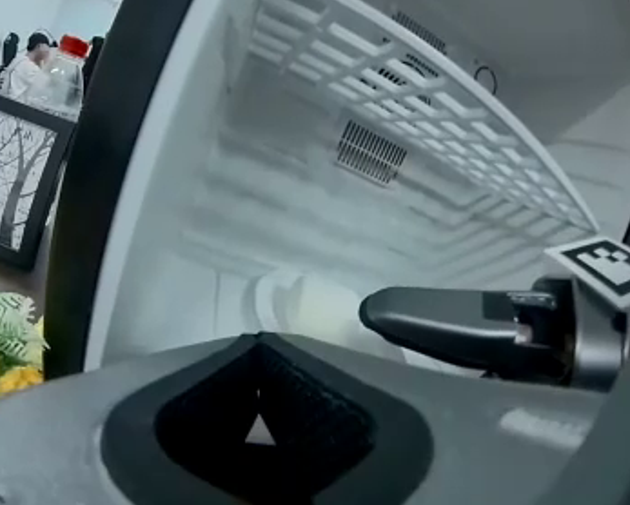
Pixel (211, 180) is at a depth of 27 centimeters.
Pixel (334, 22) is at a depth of 10 centimeters.
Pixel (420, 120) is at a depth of 20 centimeters.
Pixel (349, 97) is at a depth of 21 centimeters.
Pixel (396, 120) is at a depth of 22 centimeters.
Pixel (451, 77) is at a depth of 11 centimeters.
